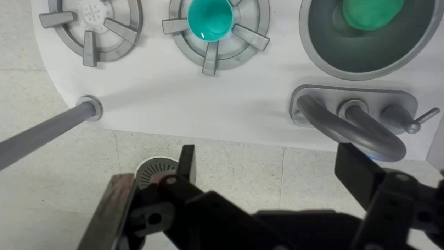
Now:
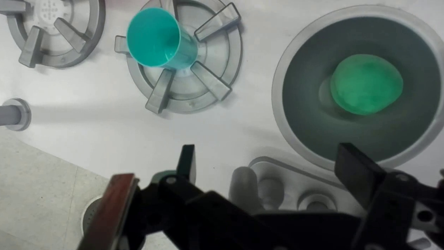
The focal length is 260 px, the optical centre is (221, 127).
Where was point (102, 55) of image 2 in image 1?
[148, 39]
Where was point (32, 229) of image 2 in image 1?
[95, 203]
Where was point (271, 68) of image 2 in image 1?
[296, 11]
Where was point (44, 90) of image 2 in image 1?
[107, 82]
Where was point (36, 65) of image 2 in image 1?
[97, 63]
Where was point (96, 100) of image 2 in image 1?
[153, 78]
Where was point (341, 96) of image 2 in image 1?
[357, 19]
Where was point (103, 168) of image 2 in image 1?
[175, 130]
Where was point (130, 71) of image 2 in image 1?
[177, 46]
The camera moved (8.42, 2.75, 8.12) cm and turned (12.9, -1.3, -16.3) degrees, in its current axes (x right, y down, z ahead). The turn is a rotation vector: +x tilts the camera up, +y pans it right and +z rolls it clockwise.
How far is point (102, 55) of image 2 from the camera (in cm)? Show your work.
Same point in image 1: (148, 39)
Lens distortion: small
With the camera's turn undone = (148, 39) rotated by (-12.9, 1.3, 16.3) degrees = (176, 85)
Shift in x = 176 - 102 = 74 px
Pixels from centre = 176 - 221 = -45 px
Depth = (focal length × move right - pixels from centre × move ahead) / shift = (260 × 8.42 - (-45) × 8.12) / 74 = (2189.2 - (-365.4)) / 74 = 2554.6 / 74 = 34.5 cm
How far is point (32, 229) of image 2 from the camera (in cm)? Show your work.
Same point in image 1: (95, 203)
Lens distortion: small
With the camera's turn undone = (95, 203) rotated by (-12.9, 1.3, 16.3) degrees = (67, 228)
Shift in x = 67 - 32 = 35 px
Pixels from centre = 67 - 221 = -154 px
Depth = (focal length × move right - pixels from centre × move ahead) / shift = (260 × 8.42 - (-154) × 8.12) / 35 = (2189.2 - (-1250.48)) / 35 = 3439.68 / 35 = 98.3 cm
